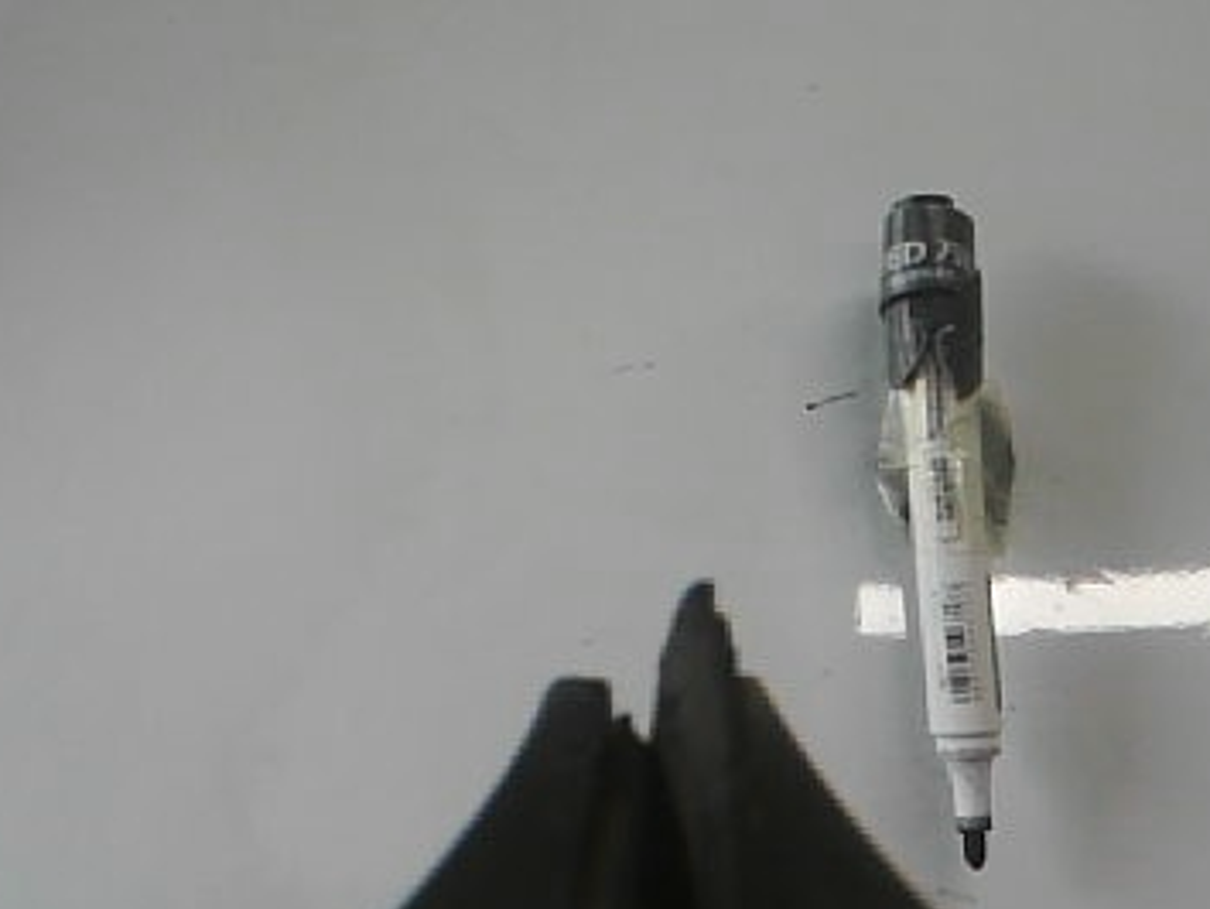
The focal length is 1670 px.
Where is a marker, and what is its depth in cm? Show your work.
Pixel: (928, 264)
Endpoints: (924, 195), (956, 820)
Size in the image = √((956 − 924)² + (820 − 195)²) = 626 px
Actual size ≈ 12.8 cm
Distance = focal length × actual size ÷ size in the image = 1670 × 12.8 ÷ 626 = 34.1 cm
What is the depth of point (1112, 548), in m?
0.362
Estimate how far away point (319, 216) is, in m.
0.388
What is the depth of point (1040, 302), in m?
0.373
